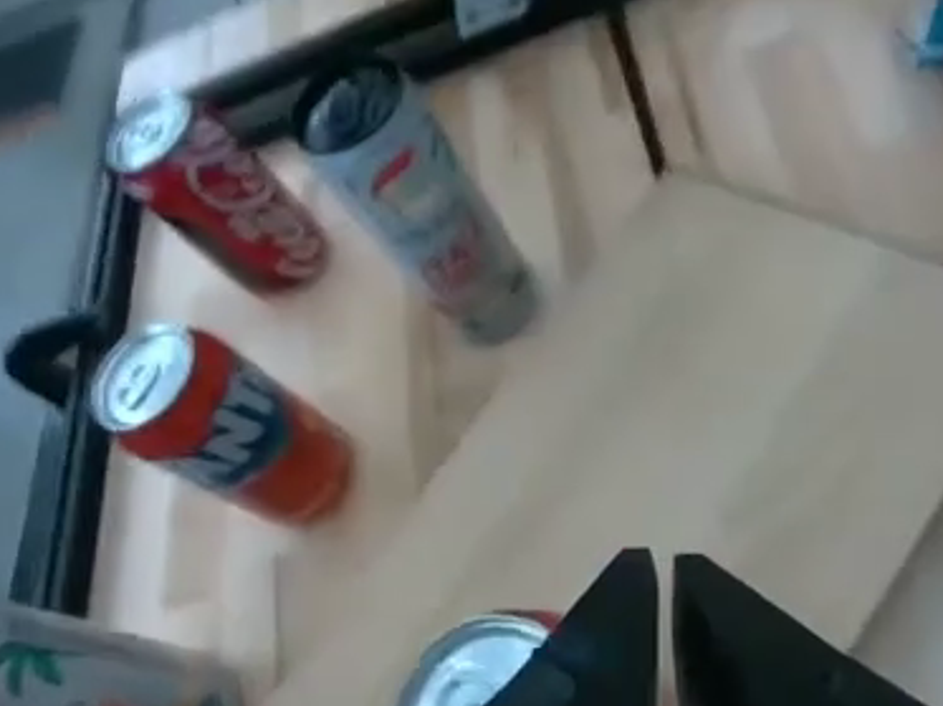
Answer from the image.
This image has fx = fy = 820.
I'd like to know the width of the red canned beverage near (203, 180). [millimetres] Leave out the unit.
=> 61
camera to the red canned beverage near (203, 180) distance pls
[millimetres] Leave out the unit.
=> 441
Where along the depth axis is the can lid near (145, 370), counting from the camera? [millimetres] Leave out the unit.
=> 361
